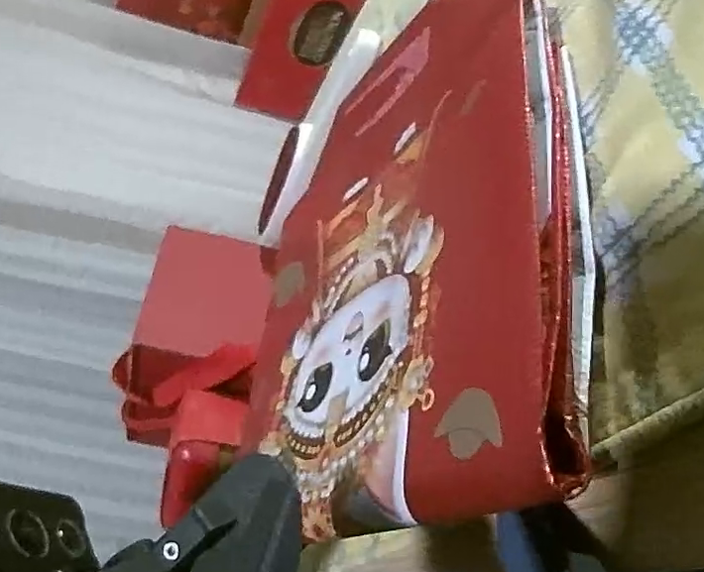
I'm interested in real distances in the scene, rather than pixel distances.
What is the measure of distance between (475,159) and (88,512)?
28.51 inches

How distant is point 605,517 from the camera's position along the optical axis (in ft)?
0.324

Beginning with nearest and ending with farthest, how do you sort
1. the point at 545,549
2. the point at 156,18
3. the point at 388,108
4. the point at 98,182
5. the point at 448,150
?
the point at 545,549 → the point at 448,150 → the point at 388,108 → the point at 98,182 → the point at 156,18

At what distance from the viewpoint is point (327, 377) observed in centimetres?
17.1

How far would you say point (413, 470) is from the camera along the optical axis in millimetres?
112

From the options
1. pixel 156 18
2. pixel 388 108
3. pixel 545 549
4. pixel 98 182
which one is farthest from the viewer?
pixel 156 18

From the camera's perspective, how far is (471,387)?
105mm

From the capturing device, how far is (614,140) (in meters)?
0.119

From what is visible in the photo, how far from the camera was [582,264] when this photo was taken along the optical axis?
0.107 m

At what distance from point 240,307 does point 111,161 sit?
0.421 m

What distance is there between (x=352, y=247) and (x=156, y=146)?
0.645m

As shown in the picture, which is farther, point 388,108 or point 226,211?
point 226,211

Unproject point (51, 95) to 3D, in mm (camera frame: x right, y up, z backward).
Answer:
(-410, 264, -734)

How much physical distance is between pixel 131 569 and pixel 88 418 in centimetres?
65.0

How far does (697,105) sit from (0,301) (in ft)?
2.570

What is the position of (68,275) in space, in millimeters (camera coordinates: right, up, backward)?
(-355, 19, -711)

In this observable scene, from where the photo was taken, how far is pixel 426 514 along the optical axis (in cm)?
10.7

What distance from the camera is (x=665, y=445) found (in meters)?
0.090

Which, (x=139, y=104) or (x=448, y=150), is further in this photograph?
(x=139, y=104)

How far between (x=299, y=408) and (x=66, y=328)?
63.6 centimetres

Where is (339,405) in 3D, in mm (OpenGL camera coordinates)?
(-3, -31, -157)

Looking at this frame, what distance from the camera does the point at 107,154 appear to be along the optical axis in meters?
0.720

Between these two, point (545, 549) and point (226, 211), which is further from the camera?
point (226, 211)
